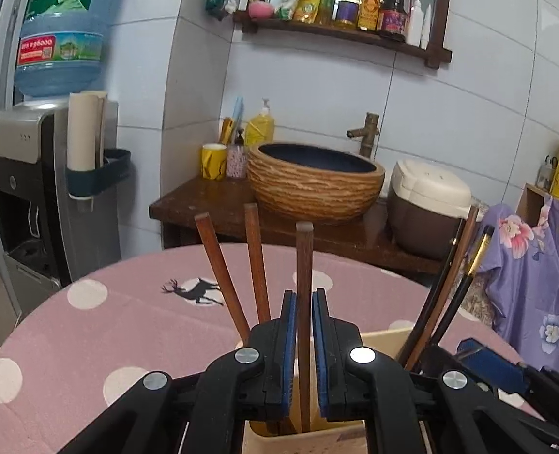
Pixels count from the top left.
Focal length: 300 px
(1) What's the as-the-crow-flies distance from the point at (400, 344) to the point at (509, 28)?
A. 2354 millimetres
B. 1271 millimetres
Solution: B
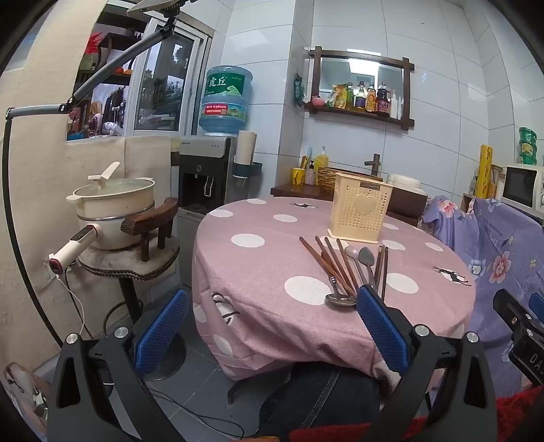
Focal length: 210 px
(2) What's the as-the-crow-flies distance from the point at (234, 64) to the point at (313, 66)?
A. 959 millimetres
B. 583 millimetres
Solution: B
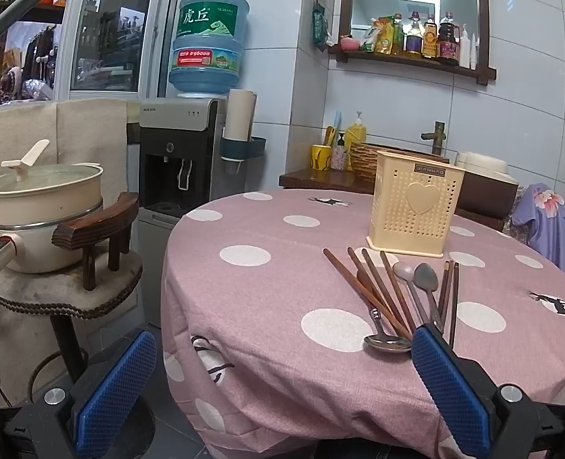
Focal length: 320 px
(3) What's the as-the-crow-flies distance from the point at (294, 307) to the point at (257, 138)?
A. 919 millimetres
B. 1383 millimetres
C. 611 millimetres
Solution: A
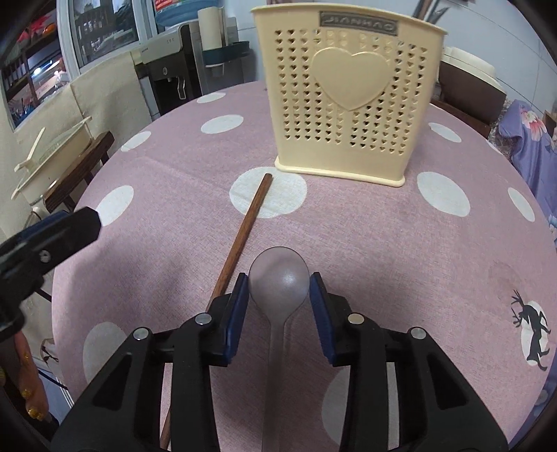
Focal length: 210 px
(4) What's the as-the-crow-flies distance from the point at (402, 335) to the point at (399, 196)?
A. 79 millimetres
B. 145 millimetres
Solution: B
